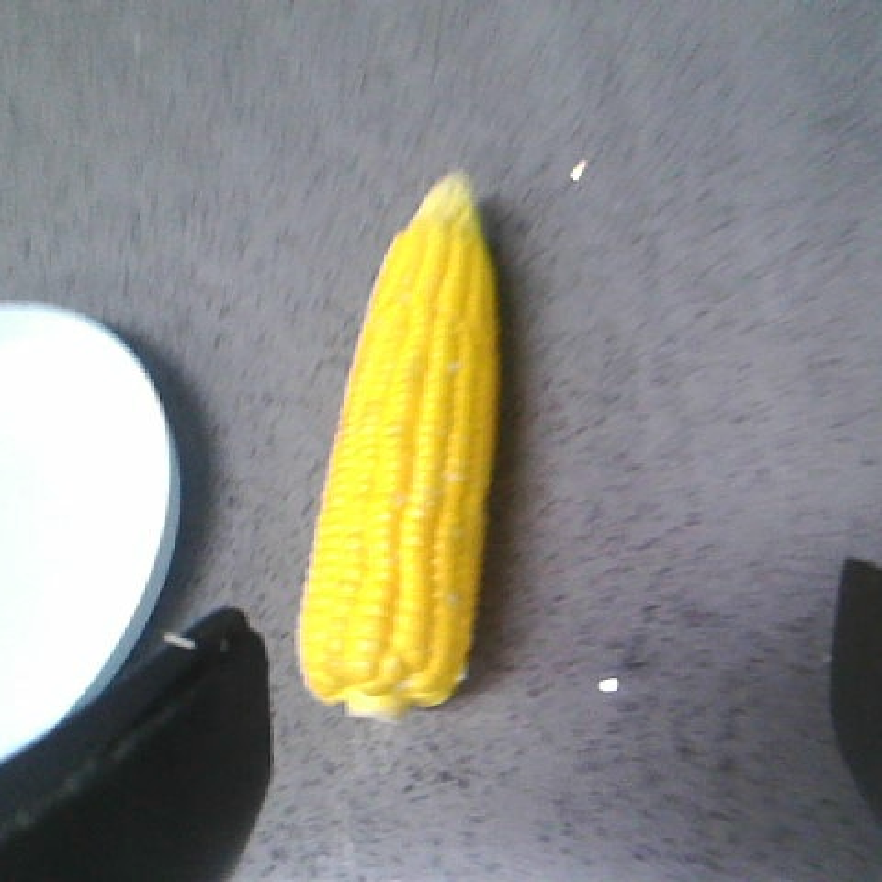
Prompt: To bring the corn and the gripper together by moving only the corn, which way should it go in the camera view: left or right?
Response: right

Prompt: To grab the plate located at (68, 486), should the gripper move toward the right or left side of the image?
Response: left

